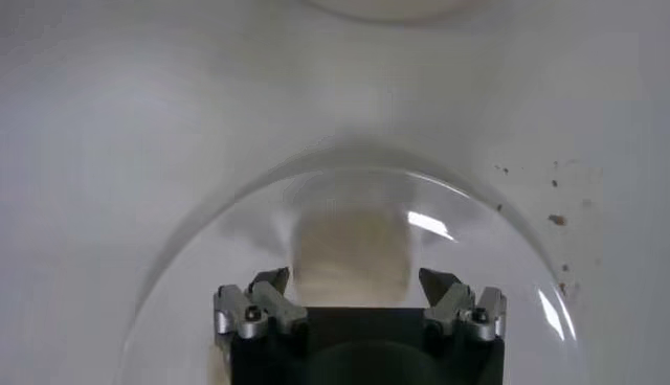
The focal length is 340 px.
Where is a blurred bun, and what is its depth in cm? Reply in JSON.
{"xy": [351, 252], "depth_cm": 24.5}
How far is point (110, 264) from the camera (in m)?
0.24
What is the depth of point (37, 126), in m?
0.24
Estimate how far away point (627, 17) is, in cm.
29.9
